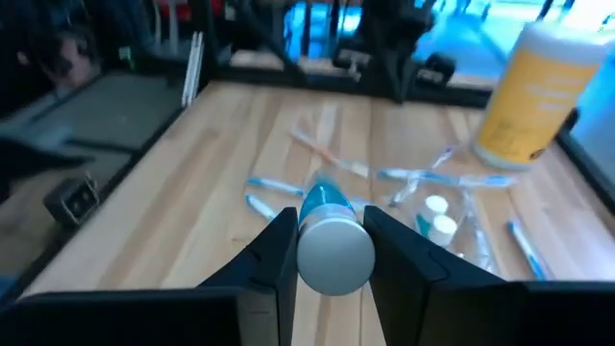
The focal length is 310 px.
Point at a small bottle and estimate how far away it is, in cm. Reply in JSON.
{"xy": [336, 253], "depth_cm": 8.9}
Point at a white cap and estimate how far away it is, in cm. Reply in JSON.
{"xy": [443, 230], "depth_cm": 30.6}
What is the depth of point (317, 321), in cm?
33.1
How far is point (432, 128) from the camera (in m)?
0.609
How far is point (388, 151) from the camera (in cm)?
54.9
